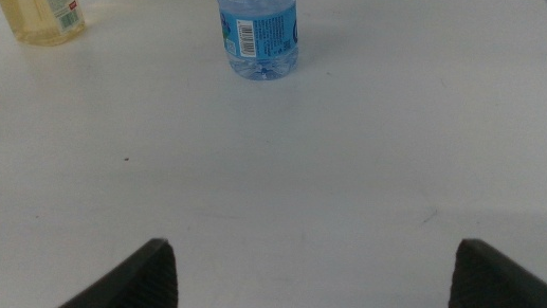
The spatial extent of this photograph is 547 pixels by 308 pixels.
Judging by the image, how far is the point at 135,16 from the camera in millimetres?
537

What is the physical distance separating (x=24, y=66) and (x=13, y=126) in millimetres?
102

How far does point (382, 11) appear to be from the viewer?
20.09 inches

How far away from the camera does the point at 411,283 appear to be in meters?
0.253

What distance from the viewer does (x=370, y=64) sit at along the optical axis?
0.427 meters

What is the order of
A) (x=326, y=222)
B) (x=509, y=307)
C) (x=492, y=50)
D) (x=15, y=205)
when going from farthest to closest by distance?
(x=492, y=50)
(x=15, y=205)
(x=326, y=222)
(x=509, y=307)

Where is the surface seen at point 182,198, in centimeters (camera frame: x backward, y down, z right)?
(-31.5, 2.9, -5.9)

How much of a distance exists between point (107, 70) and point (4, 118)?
95mm

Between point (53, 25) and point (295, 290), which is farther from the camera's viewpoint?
point (53, 25)

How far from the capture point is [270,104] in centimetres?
39.0

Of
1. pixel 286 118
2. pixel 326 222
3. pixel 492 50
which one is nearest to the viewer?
pixel 326 222

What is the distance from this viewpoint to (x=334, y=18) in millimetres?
504

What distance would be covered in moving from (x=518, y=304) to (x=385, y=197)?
21.7 centimetres

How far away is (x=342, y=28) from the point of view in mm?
486

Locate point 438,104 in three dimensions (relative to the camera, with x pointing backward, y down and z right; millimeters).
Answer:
(-373, -39, 130)

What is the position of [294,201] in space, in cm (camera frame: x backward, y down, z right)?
(-30.5, 3.0, 1.4)

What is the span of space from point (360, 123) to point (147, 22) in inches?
11.22

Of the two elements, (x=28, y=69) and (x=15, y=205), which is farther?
(x=28, y=69)

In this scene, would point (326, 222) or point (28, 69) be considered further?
point (28, 69)

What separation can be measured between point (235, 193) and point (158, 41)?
239 millimetres

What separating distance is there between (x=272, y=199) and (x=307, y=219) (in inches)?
1.12

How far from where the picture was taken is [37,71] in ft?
1.496

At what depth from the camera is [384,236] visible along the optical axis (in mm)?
278
